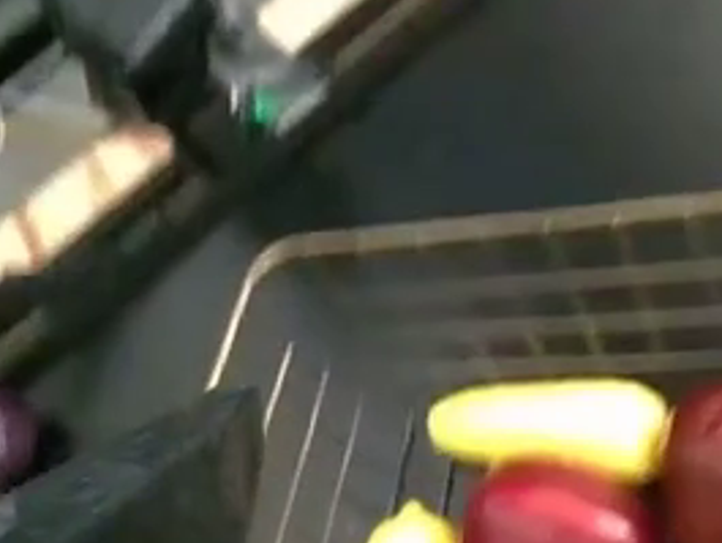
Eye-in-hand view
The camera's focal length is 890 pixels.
(1) What is the true 3D distance from the surface at <91, 181> to the surface at <39, 312>? No need to be exact. Spell it out.
Solution: Sixteen centimetres
(2) depth from camera for the surface at <292, 323>
No need to be exact. Spell it out.
Solution: Fifty-six centimetres
(3) Next: the surface at <513, 129> or the surface at <377, 96>, which is closer to the camera?
Solution: The surface at <513, 129>
(4) Check: the surface at <91, 181> nearer than 100 centimetres to camera? Write 1 for yes and 0 for no.
Solution: 1
(5) Tell me how much more distant the surface at <388, 66> is than the surface at <110, 91>. No need to be exact. Spell it out.
Solution: Eleven centimetres
(6) Give me the range from the camera to the surface at <39, 312>. No need to be exact. Spell it out.
Solution: Sixty-six centimetres
(7) how far is it the surface at <110, 91> to the surface at <292, 323>
No need to be exact. Spell it out.
Solution: Eighteen centimetres
(8) The surface at <377, 96> and the surface at <513, 129>: distance? No need to be exact. Spell it out.
Solution: Thirteen centimetres
